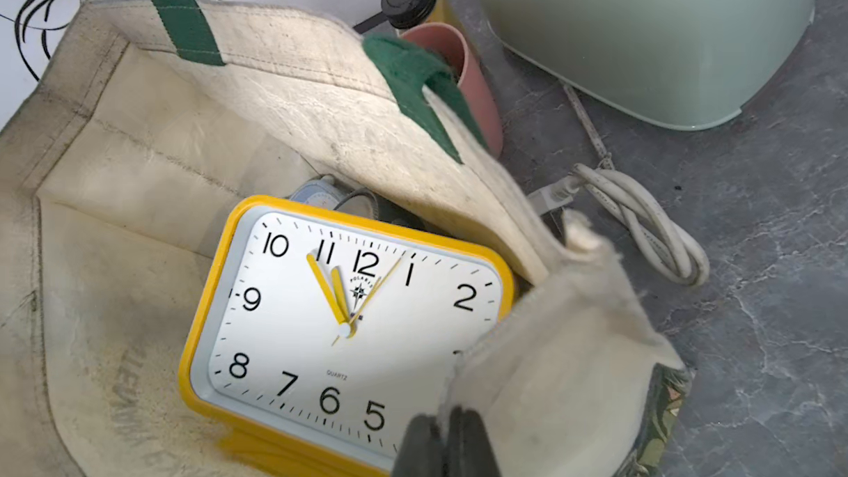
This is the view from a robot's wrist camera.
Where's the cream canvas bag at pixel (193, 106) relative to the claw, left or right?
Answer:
left
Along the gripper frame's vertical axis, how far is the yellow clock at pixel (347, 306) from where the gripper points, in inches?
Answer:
2.5 in down
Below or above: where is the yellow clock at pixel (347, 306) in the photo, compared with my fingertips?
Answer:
above
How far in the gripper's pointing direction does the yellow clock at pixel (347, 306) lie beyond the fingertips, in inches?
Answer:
approx. 4.2 in
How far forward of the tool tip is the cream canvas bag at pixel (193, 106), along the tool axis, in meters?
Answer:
approx. 0.245 m
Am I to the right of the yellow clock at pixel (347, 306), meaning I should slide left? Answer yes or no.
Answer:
yes
